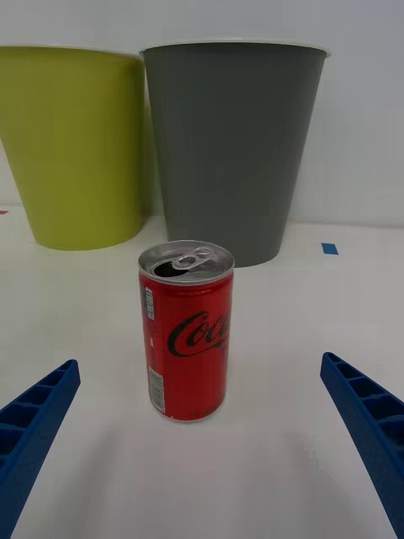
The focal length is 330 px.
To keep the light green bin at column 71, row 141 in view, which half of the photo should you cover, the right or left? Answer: right
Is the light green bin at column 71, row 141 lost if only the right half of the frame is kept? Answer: yes
